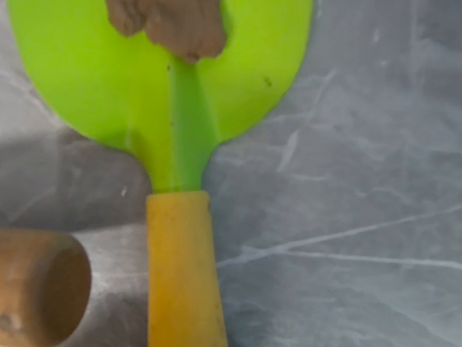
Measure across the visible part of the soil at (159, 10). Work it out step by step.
Physical size ≈ 2.8 cm
Opposite edges: (107, 10), (221, 10)
Size in pixels = 221 − 107 = 114 px
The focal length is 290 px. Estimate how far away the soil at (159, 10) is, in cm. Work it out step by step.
Distance = focal length × physical size / size in pixels = 290 × 2.8 / 114 = 7.1 cm
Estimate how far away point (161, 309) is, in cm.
7.3
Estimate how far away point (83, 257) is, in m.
0.06
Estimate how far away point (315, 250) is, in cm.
9.1
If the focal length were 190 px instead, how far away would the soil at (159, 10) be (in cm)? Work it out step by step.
Distance = focal length × physical size / size in pixels = 190 × 2.8 / 114 = 4.7 cm
